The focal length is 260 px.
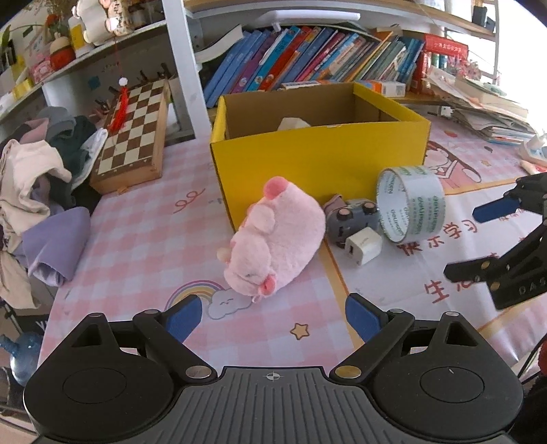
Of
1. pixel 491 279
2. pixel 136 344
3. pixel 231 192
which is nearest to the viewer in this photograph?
pixel 136 344

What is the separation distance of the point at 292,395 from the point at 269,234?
158 mm

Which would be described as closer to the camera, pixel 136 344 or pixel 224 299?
pixel 136 344

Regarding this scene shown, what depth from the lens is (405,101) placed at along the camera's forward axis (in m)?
0.558

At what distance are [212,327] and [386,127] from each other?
25.8 centimetres

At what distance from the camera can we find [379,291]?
22.5 centimetres

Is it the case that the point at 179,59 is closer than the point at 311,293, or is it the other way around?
the point at 311,293

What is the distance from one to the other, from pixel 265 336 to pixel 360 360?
156mm

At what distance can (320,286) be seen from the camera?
0.239 metres

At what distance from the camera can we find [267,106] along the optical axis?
1.281 feet

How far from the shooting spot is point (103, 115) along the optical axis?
0.568 m

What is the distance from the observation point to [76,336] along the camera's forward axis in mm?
65

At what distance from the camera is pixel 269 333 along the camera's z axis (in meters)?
0.210

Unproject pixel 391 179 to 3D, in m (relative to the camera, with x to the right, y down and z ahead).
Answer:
(0.131, -0.064, 0.262)

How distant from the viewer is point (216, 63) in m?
0.518

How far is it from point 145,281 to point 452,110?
0.842m

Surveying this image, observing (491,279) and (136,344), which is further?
(491,279)

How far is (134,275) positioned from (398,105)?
394 millimetres

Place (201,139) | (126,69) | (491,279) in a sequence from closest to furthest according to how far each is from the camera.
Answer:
(491,279) < (201,139) < (126,69)

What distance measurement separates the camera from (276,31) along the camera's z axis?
0.438 metres

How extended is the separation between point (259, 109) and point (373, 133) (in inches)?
9.17

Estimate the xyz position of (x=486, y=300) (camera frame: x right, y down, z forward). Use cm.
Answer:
(22.3, 6.8, 19.3)

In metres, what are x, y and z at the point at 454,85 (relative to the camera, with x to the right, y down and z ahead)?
(0.503, -0.422, 0.487)
